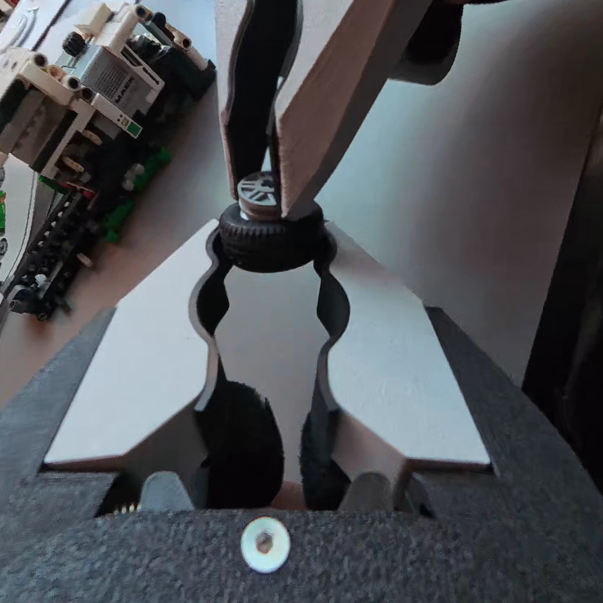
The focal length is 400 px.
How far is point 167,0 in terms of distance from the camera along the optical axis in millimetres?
323

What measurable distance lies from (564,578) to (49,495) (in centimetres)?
7.0

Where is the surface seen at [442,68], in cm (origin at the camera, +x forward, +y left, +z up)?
(11.1, -3.9, 6.7)

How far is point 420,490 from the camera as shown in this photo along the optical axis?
2.57 inches

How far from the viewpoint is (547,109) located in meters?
0.155

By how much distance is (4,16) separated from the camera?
3.171 m

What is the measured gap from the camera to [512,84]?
16.4cm

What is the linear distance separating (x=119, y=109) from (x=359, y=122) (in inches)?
7.41

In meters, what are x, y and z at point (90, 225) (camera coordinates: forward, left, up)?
(0.239, 0.135, 0.049)

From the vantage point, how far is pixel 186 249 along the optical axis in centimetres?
11.4

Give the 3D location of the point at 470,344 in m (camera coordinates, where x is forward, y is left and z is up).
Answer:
(0.089, -0.035, -0.008)

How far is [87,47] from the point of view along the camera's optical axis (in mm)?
215

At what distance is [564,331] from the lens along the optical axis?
240 mm

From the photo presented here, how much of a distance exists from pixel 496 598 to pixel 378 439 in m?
0.024

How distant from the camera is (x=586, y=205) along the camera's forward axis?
267 mm
